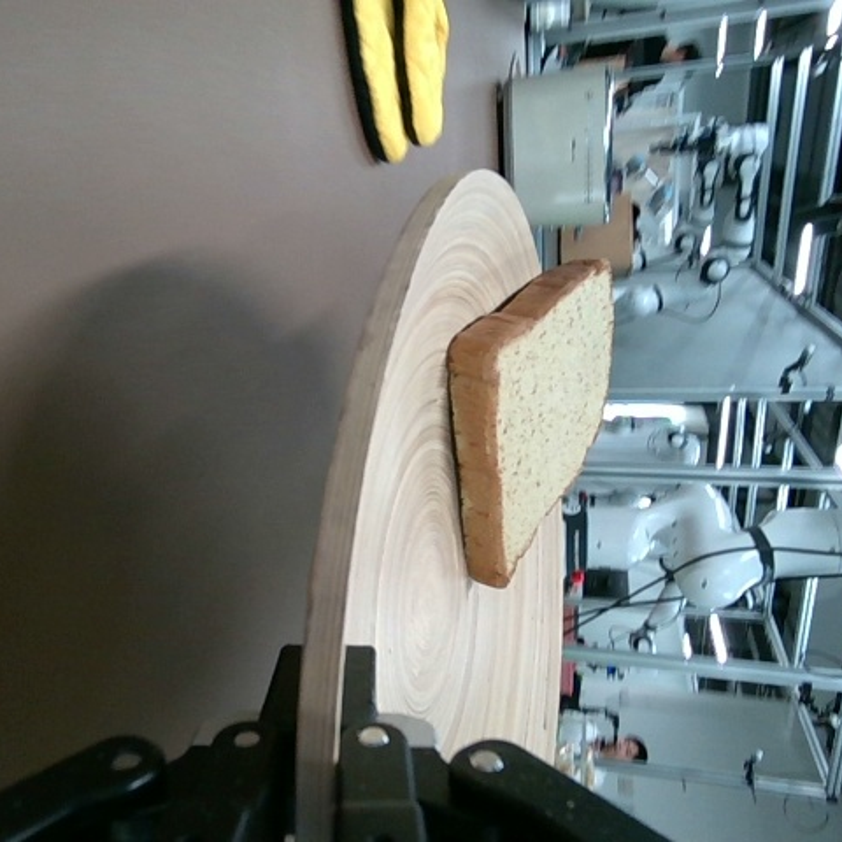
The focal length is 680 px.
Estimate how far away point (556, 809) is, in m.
0.10
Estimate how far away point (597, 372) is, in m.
0.32
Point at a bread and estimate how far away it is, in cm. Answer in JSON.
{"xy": [528, 363], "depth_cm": 24.2}
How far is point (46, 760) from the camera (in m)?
0.19
